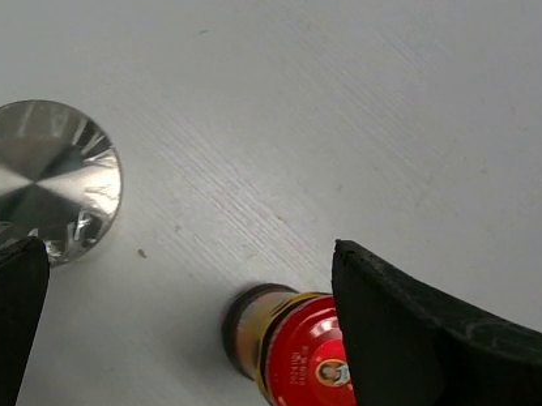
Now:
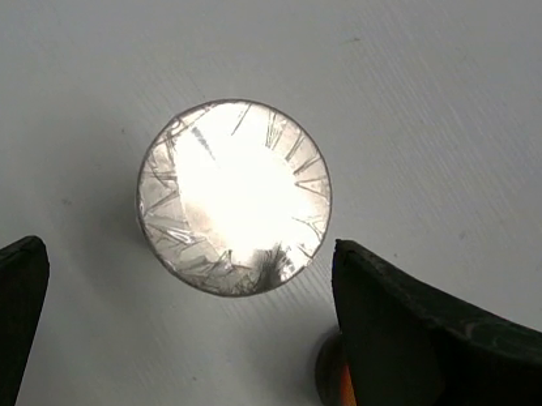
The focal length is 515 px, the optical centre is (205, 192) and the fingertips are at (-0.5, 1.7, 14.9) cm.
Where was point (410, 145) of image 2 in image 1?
[273, 115]
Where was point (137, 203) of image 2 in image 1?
out of view
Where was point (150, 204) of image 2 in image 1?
out of view
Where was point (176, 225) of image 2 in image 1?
out of view
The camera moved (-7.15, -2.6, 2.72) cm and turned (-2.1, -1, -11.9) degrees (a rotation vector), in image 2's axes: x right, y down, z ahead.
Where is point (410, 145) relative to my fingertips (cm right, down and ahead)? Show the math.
Match in image 1: (273, 115)
Lens distortion: small
Corrected for the turn = (273, 115) rotated by (2.1, 1, 11.9) degrees = (299, 112)
Shift in x = 299 − 410 = -111 px
Pixels from centre = 299 − 205 = 94 px
Depth = (focal length × move right − pixels from centre × move ahead) ÷ shift = (515 × (-7.15) − 94 × 2.72) ÷ (-111) = (-3682.25 − 255.68) ÷ (-111) = -3937.93 ÷ (-111) = 35.5 cm
Right of the camera = (x − centre x) × depth ÷ focal length = (410 − 205) × 35.5 ÷ 515 = 14.1 cm
Down from the camera = (y − centre y) × depth ÷ focal length = (145 − 192) × 35.5 ÷ 515 = -3.2 cm
From the fingertips = (right, down, depth) − fingertips = (14.1, -3.2, 35.5) − (-0.5, 1.7, 14.9) = (14.6, -4.9, 20.6) cm
If I closed now, would that point be between the fingertips? no
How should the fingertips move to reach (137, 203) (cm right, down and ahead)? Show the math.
Match in image 1: out of view, so can't triangulate
Depth by eye ≈ 17.1 cm
Right of the camera = (x − centre x) × depth ÷ focal length = (137 − 205) × 17.1 ÷ 515 = -2.3 cm
Down from the camera = (y − centre y) × depth ÷ focal length = (203 − 192) × 17.1 ÷ 515 = 0.4 cm
From the fingertips = (right, down, depth) − fingertips = (-2.3, 0.4, 17.1) − (-0.5, 1.7, 14.9) = (-1.8, -1.3, 2.2) cm
If I closed now, would that point be between the fingertips? no
